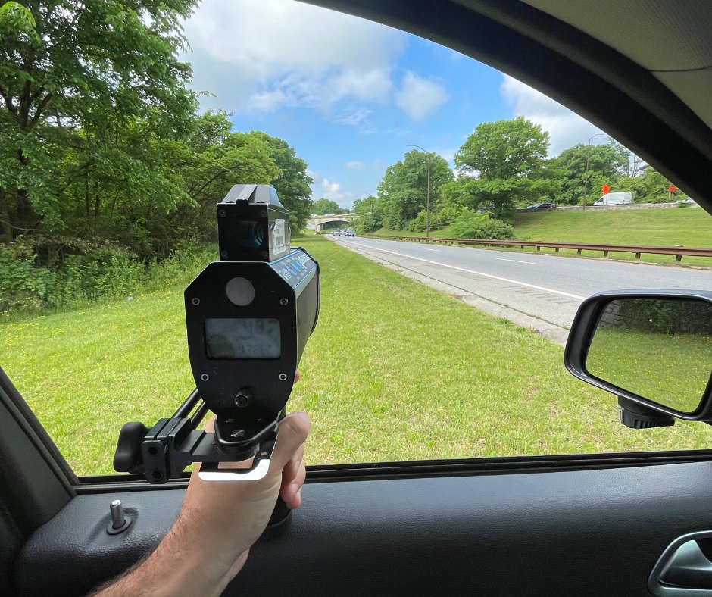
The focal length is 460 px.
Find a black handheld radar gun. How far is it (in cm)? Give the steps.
Position in the image: (236, 348)
Edge pixels: (179, 476), (275, 192)
Size in pixels = sqrt((275 - 179)**2 + (476 - 192)**2) = 300 px
Real size ~ 25.0 cm
Depth = focal length * real size / size in pixels = 460 * 25.0 / 300 = 38.3 cm
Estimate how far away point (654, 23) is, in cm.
51.9
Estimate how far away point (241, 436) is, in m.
0.38
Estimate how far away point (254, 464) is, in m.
0.38
